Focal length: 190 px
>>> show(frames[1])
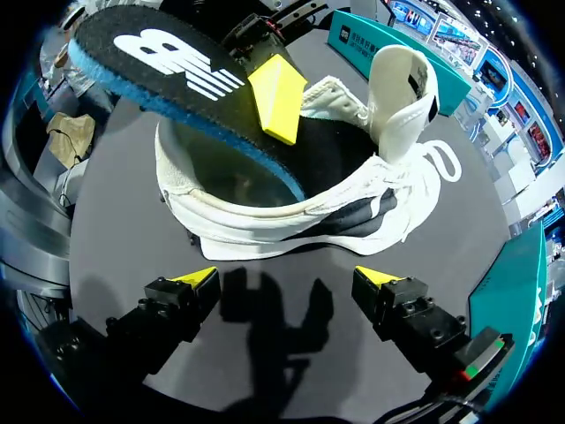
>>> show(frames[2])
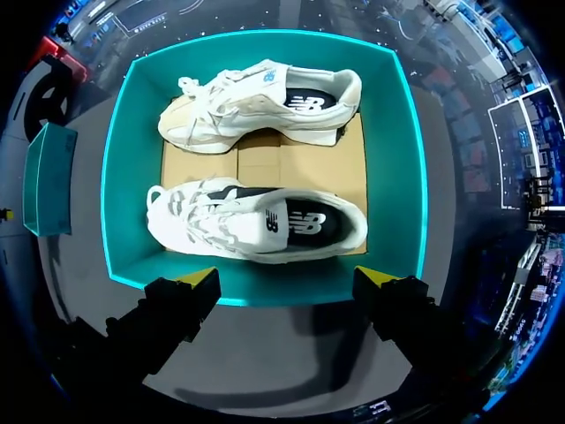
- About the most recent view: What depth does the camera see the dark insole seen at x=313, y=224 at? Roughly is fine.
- Around 10 in.
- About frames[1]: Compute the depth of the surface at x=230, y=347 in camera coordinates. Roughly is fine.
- Around 5 in.
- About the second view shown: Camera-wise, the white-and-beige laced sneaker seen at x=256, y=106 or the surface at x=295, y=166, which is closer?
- The white-and-beige laced sneaker seen at x=256, y=106.
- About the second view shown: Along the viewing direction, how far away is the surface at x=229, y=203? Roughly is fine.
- Around 7 in.
